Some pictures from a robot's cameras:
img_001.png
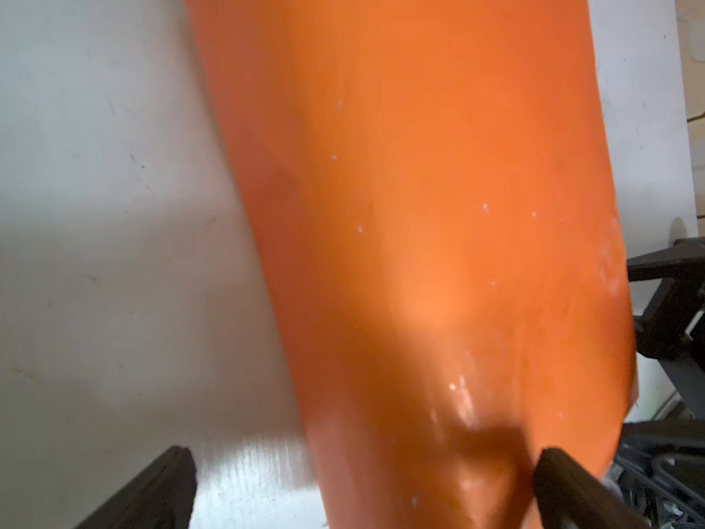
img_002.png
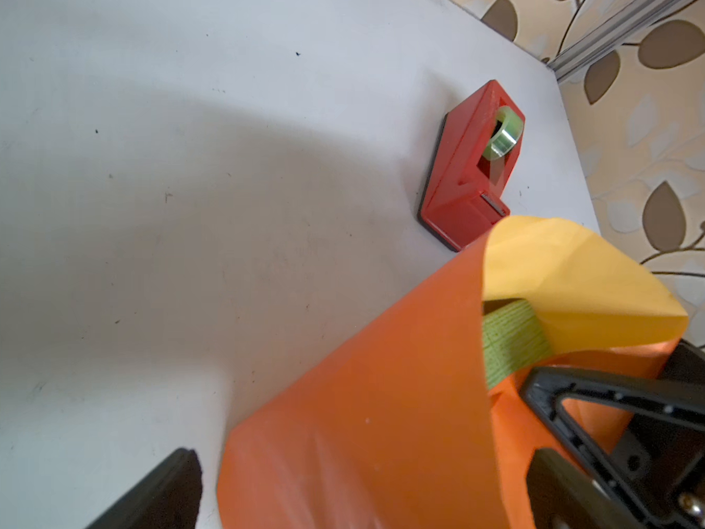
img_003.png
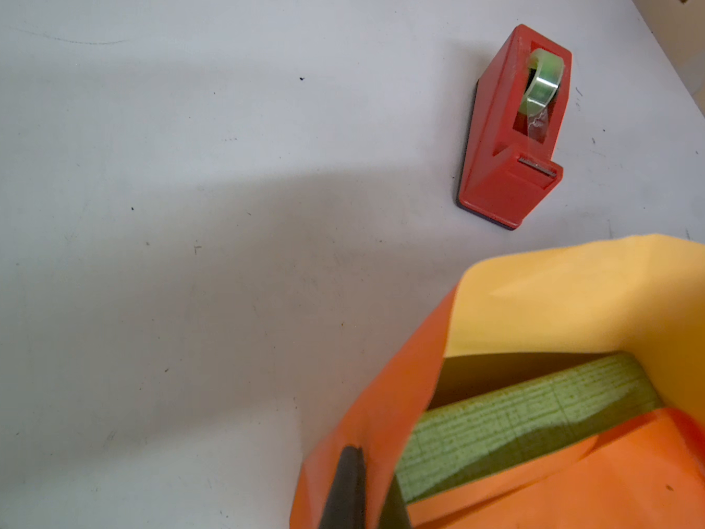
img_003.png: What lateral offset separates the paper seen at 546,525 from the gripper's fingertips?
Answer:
Right by 5.1 cm.
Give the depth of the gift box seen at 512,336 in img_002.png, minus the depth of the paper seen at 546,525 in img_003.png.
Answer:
5.7 cm.
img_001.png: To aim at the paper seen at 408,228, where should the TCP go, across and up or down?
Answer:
Right by 1.0 cm; up by 6.1 cm.
